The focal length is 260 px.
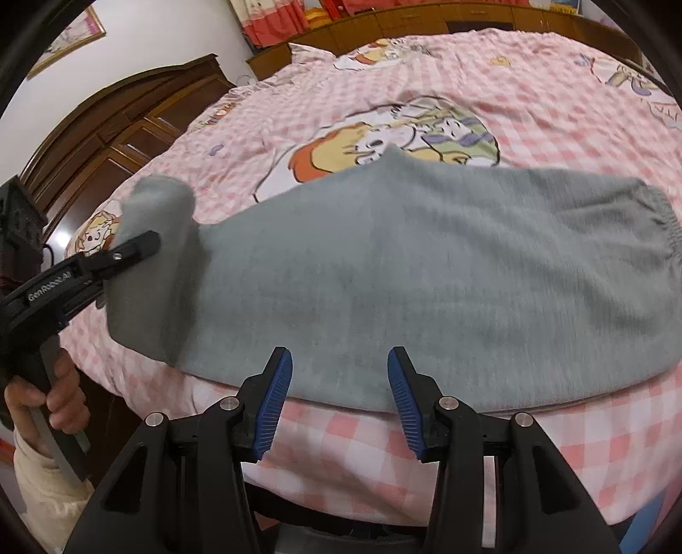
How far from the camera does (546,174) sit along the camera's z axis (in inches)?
5.92

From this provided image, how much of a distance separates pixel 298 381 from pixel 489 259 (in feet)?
0.482

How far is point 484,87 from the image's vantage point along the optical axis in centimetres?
29.1

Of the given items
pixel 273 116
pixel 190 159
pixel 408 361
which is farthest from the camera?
pixel 190 159

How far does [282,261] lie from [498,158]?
0.232m

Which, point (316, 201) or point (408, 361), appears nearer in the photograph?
point (408, 361)

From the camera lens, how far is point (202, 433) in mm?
59

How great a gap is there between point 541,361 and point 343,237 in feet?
0.532

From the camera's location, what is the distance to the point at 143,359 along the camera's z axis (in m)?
0.259

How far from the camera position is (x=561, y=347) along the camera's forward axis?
110 millimetres

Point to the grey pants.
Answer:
(426, 273)

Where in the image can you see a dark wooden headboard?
(107,139)

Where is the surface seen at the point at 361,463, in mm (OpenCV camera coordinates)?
(11, 101, 124)

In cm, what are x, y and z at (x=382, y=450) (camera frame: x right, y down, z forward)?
(2.3, 9.3, 12.7)

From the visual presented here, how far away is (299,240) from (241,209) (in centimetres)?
14.2

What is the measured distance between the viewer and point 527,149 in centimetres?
20.8

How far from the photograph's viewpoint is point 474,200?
16.8cm

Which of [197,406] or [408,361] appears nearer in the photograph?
[408,361]

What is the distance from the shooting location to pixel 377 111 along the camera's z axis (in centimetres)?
36.3
